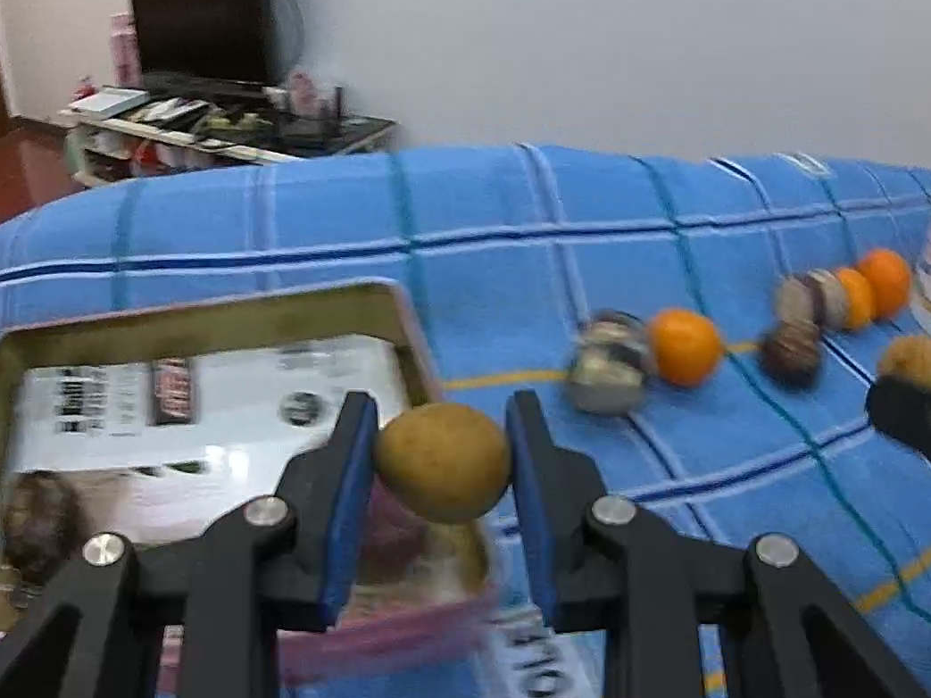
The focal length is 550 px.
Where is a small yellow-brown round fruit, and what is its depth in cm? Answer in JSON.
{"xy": [444, 455], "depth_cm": 10.1}
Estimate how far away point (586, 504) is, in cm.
8.1
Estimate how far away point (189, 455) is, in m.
0.21
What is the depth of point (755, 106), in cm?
105.4
